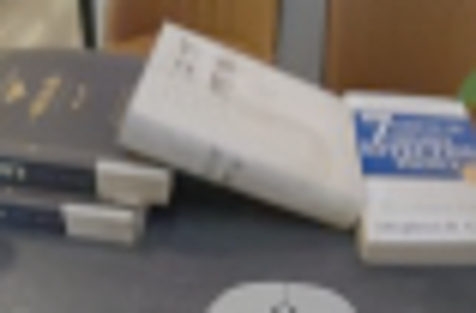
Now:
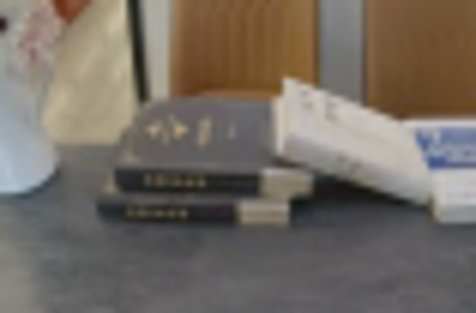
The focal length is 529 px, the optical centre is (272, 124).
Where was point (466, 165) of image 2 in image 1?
[421, 173]
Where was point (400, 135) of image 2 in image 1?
[330, 118]
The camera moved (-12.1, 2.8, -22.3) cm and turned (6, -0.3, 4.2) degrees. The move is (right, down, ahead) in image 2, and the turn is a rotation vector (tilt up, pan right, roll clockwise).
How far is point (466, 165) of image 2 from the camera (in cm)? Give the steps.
Same point in image 1: (421, 173)
Lens distortion: too large to triangulate
Depth by eye ≈ 69.6 cm
